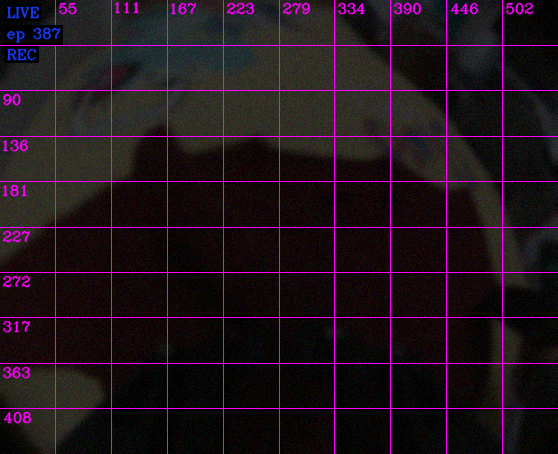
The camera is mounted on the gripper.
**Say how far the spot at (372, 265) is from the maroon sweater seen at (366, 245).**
1.7 cm

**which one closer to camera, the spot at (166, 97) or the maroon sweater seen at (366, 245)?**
the maroon sweater seen at (366, 245)

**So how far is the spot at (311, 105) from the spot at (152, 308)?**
32.6 cm

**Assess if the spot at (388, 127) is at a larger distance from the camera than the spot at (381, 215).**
yes

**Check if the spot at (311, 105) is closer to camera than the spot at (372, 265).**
no

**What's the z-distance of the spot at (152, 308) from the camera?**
11.7 cm

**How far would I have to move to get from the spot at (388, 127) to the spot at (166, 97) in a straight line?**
36.5 cm

